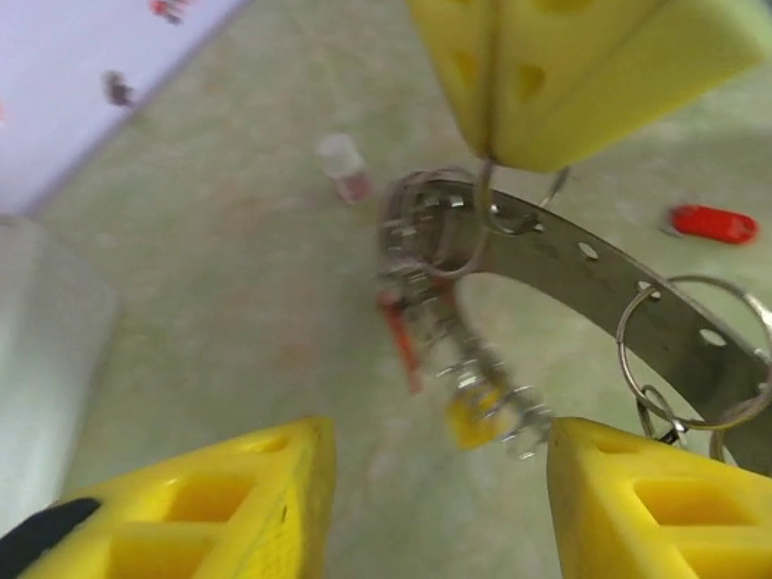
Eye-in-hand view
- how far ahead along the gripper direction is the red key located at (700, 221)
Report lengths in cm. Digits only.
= 24.2
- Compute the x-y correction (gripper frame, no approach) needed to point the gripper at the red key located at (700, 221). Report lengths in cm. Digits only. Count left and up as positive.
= [-15.9, -9.2]
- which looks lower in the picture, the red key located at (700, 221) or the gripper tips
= the gripper tips
